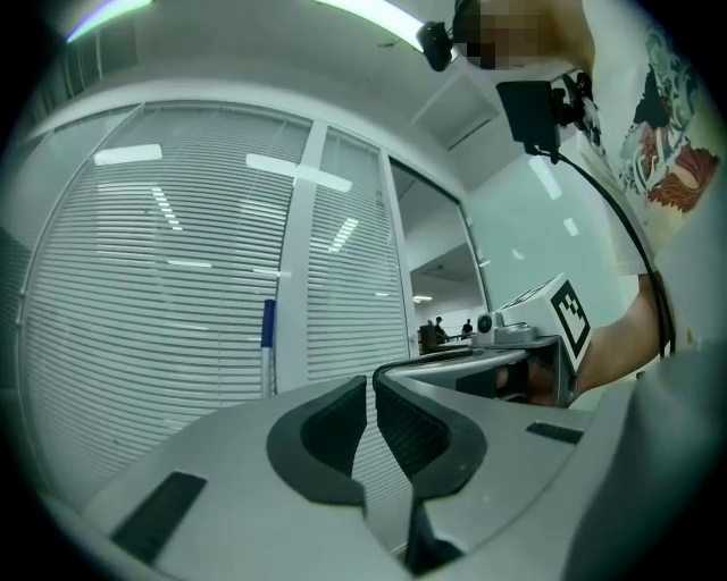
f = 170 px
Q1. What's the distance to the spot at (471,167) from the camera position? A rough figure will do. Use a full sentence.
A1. The spot at (471,167) appears at a camera distance of 1762 mm.

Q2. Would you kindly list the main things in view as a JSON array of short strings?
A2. ["gripper jaws", "window blinds", "glass partition", "doorway", "ceiling lights", "person", "black-and-white square marker", "black cable"]

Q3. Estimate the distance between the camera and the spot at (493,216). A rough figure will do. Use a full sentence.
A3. The camera is separated from the spot at (493,216) by 1210 mm.

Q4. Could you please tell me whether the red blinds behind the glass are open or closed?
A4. The blinds are white or grey, not red.

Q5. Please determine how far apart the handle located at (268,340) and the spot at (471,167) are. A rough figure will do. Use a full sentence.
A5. The 3D distance between the handle located at (268,340) and the spot at (471,167) comes to 2723 mm.

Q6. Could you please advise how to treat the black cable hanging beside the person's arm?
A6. Keep it slack and avoid snagging it.

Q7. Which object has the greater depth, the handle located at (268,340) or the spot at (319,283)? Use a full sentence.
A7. Of the two, the handle located at (268,340) and the spot at (319,283), the farther is the spot at (319,283).

